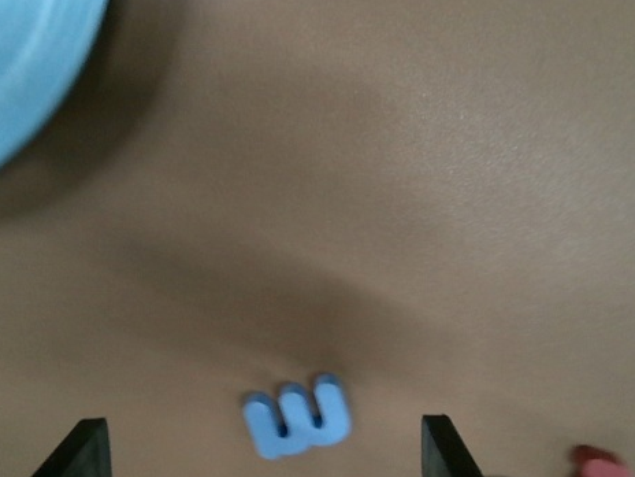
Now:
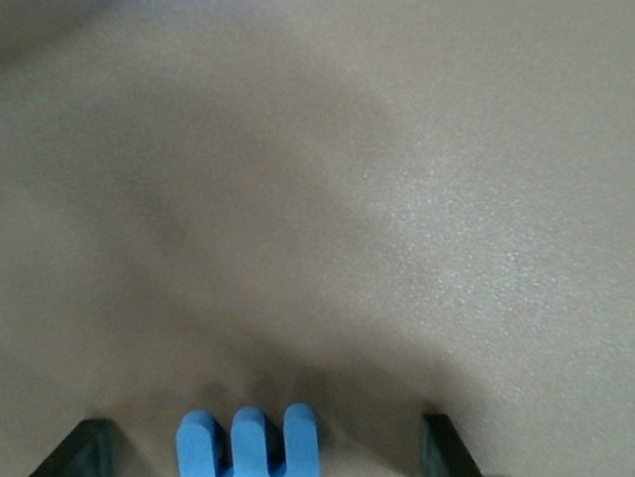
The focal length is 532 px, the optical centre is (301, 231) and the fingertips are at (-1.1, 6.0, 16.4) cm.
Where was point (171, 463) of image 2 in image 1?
[244, 431]
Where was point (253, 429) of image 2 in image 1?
[295, 398]
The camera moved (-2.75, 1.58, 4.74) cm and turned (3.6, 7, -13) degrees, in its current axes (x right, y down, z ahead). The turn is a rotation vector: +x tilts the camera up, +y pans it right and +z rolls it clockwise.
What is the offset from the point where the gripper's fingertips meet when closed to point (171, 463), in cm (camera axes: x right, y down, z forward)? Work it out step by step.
Same point in image 1: (244, 431)
Lens distortion: small
Corrected for the turn = (244, 431) rotated by (-3.6, -7, 13) degrees = (125, 449)
Shift in x = 125 - 171 = -46 px
Pixels from centre = 125 - 301 = -176 px
Depth = (focal length * move right - pixels from centre * move ahead) / shift = (532 * (-2.75) - (-176) * 4.74) / (-46) = (-1463 - (-834.24)) / (-46) = -628.76 / (-46) = 13.7 cm
Right of the camera = (x - centre x) * depth / focal length = (171 - 301) * 13.7 / 532 = -3.3 cm
Down from the camera = (y - centre y) * depth / focal length = (463 - 231) * 13.7 / 532 = 6.0 cm
From the fingertips = (right, down, depth) - fingertips = (-3.3, 6.0, 13.7) - (-1.1, 6.0, 16.4) = (-2.2, 0.0, -2.7) cm
Between the fingers? maybe
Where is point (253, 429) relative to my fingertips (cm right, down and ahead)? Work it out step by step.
Same point in image 1: (295, 398)
Lens distortion: small
Corrected for the turn = (295, 398) rotated by (-3.6, -7, 13) degrees = (186, 424)
Shift in x = 186 - 253 = -67 px
Pixels from centre = 186 - 301 = -115 px
Depth = (focal length * move right - pixels from centre * move ahead) / shift = (532 * (-2.75) - (-115) * 4.74) / (-67) = (-1463 - (-545.1)) / (-67) = -917.9 / (-67) = 13.7 cm
Right of the camera = (x - centre x) * depth / focal length = (253 - 301) * 13.7 / 532 = -1.2 cm
Down from the camera = (y - centre y) * depth / focal length = (429 - 231) * 13.7 / 532 = 5.1 cm
From the fingertips = (right, down, depth) - fingertips = (-1.2, 5.1, 13.7) - (-1.1, 6.0, 16.4) = (-0.1, -0.9, -2.7) cm
Between the fingers? maybe
